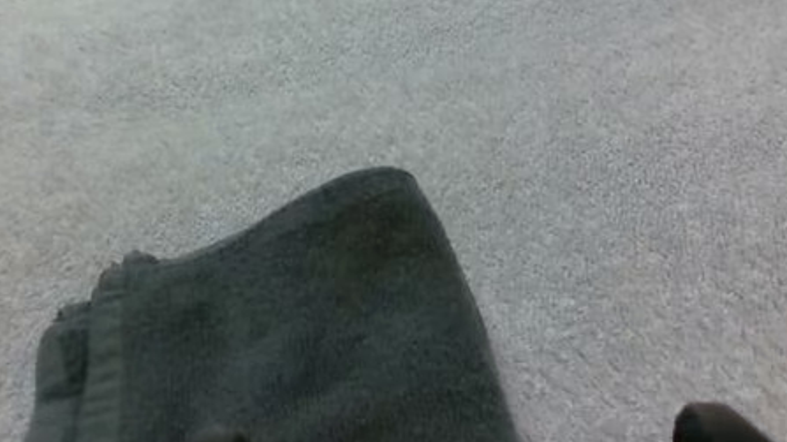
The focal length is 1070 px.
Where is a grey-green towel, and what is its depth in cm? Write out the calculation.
Pixel: (323, 333)
Opposite edges: (37, 392), (500, 392)
Size in pixels = 500 - 37 = 463 px
Physical size ≈ 14.1 cm
Depth = focal length · physical size / size in pixels = 1070 · 14.1 / 463 = 32.6 cm
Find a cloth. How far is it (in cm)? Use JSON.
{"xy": [634, 9], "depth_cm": 44.1}
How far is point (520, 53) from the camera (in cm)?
43.1
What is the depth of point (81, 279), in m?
0.372
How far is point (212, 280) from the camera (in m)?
0.346
